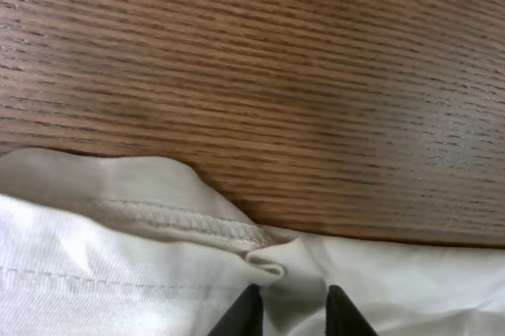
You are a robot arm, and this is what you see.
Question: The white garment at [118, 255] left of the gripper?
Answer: Yes

